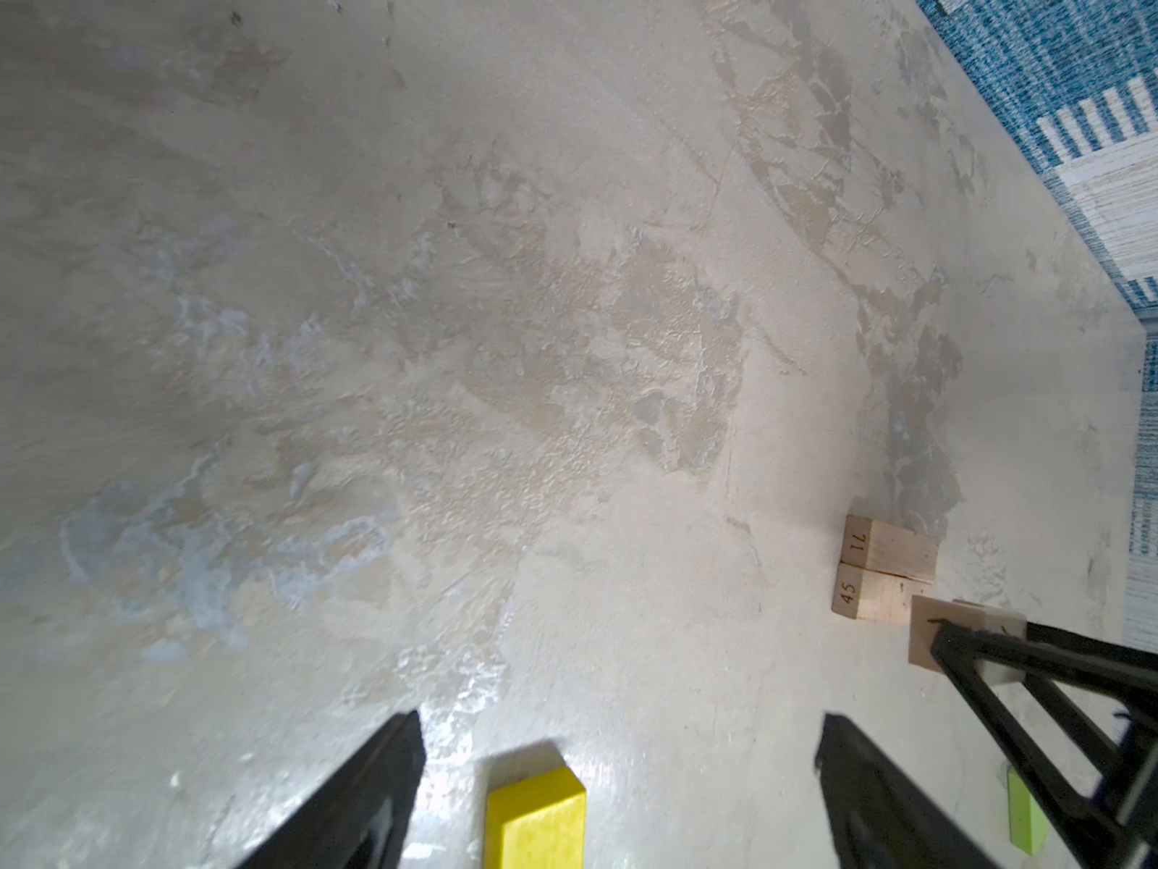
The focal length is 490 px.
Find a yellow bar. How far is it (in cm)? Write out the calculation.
Location: (535, 819)
Edges: (485, 816), (585, 816)
Span in pixels = 585 - 485 = 100 px
Physical span ≈ 3.3 cm
Depth = focal length * physical span / span in pixels = 490 * 3.3 / 100 = 16.2 cm
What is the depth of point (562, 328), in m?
0.174
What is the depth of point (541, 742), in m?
0.171
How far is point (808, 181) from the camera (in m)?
0.247
